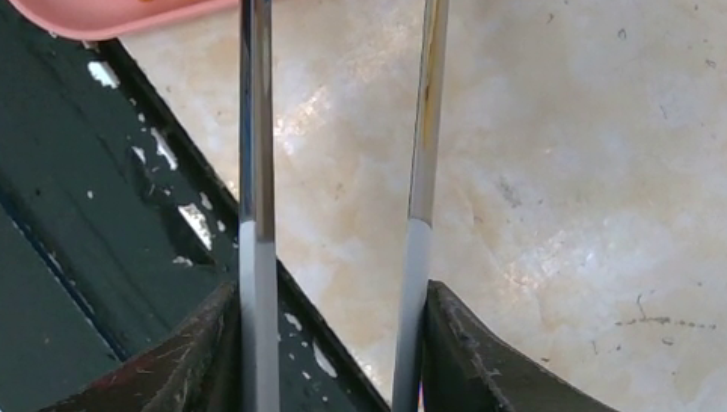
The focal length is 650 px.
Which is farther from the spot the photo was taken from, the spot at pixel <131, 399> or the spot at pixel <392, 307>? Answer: The spot at pixel <392, 307>
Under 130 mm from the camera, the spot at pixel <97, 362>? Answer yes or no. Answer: No
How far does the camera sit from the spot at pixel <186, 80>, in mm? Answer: Approx. 219 mm
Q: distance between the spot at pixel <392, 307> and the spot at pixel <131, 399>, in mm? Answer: Approx. 152 mm
